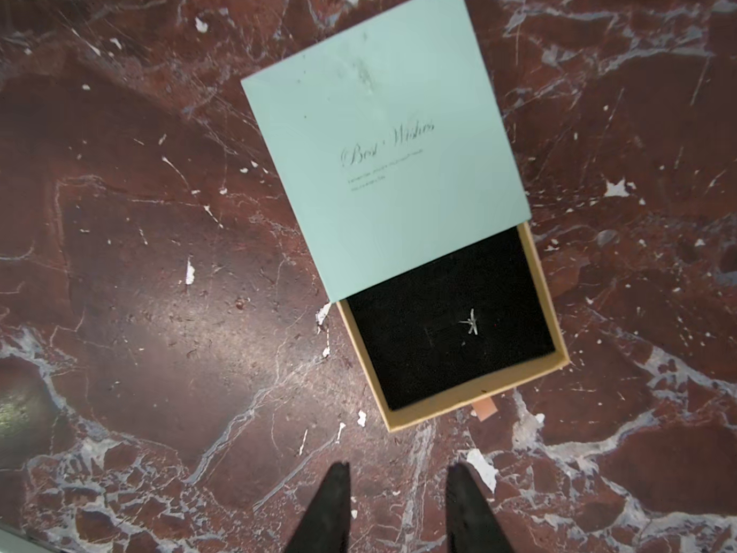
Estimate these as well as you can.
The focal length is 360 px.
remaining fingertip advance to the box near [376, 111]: 0.09 meters
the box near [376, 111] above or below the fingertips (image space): Above
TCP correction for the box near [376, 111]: Left by 0.01 meters; up by 0.08 meters
